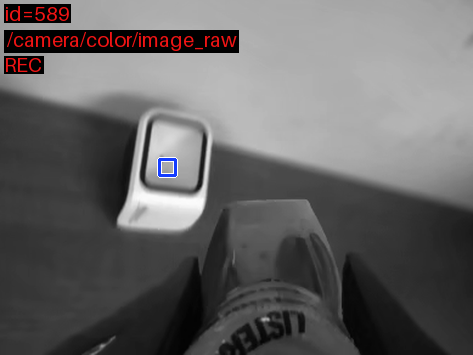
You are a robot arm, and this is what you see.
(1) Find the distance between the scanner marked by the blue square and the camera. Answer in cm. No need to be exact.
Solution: 43
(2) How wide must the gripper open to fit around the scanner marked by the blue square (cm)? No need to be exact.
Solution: 9
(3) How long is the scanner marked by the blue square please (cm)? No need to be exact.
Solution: 14
